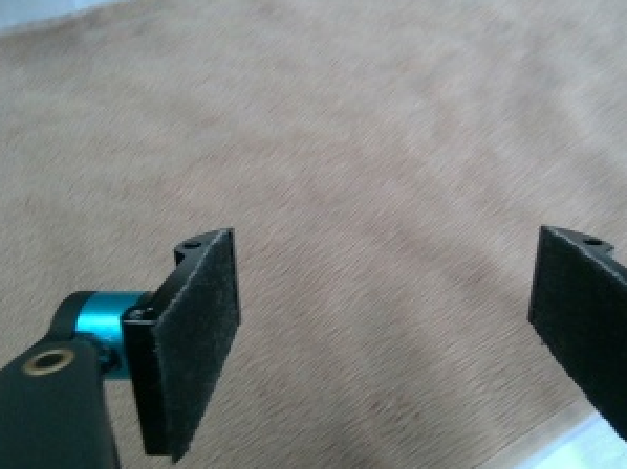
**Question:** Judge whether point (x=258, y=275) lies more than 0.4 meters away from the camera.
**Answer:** No

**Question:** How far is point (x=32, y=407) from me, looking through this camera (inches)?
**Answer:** Maybe 2.2 inches.

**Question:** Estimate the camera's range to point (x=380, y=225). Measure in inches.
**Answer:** 7.8 inches or so.

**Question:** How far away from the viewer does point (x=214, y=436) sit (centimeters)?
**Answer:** 15.4 centimeters, roughly.

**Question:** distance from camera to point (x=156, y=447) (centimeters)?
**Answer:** Its depth is about 7.4 centimeters.

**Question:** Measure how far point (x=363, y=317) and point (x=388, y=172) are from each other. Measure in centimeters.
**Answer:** About 7.5 centimeters, straight-line.

